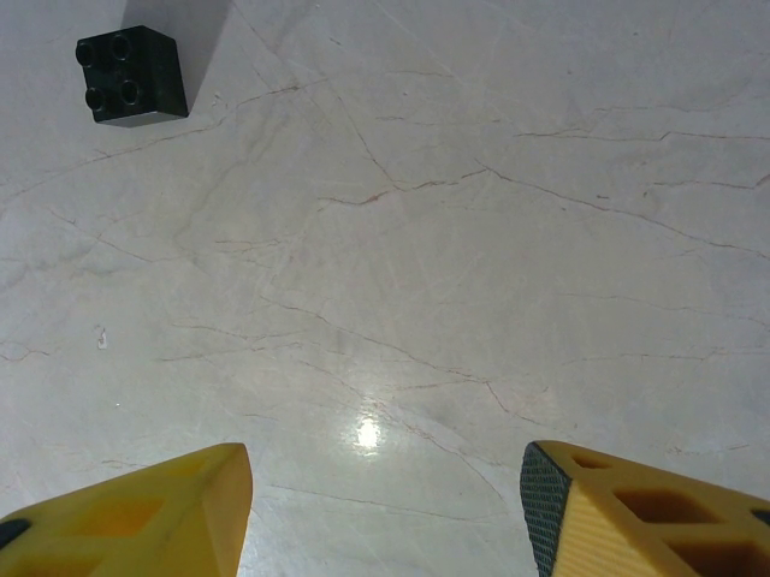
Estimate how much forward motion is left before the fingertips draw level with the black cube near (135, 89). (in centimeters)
12.7
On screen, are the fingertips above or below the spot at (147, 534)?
above
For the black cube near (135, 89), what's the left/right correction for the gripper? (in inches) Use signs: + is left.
3.8
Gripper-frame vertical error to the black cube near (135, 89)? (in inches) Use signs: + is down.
-2.4
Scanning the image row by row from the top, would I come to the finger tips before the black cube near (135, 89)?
no
